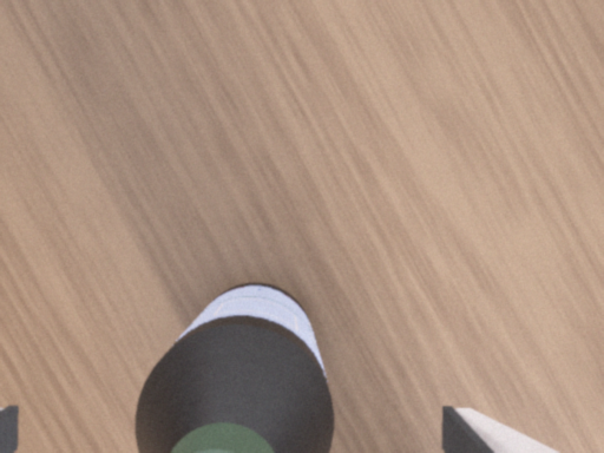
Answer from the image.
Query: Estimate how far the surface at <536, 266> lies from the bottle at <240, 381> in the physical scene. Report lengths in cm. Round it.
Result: 20 centimeters
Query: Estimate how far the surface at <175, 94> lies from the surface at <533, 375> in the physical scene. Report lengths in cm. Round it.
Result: 26 centimeters
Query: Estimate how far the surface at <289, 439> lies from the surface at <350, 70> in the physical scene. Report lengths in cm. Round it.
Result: 20 centimeters
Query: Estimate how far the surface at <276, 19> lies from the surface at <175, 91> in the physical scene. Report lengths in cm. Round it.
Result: 7 centimeters
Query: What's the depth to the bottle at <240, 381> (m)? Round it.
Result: 0.12 meters
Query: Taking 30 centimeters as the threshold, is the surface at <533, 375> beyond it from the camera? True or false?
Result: false
